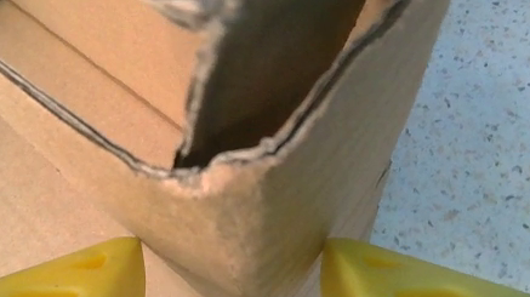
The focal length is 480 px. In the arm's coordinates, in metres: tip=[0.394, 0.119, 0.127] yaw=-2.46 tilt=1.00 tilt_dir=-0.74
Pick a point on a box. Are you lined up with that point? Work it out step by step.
Box: at (296, 189)
Where the gripper would land if it went straight down: (232, 261)
Error right in the picture ~ 0.017 m
Error up in the picture ~ 0.005 m
Picture right, in the arm's axes = (cos(yaw), sin(yaw)) = (cos(-2.46), sin(-2.46)) = (-0.777, -0.630)
Picture up, in the arm's axes = (-sin(yaw), cos(yaw)) = (0.630, -0.777)
Move = error right * picture right + error up * picture up = 0.017 * (-0.777, -0.630) + 0.005 * (0.630, -0.777) = (-0.010, -0.015) m
Goal = tip + move = (0.394, 0.119) + (-0.010, -0.015) = (0.384, 0.104) m
Length of the move = sqrt((-0.010)**2 + (-0.015)**2) = 0.018 m
Lined up (within 0.02 m)? 0.018 < 0.02, so yes
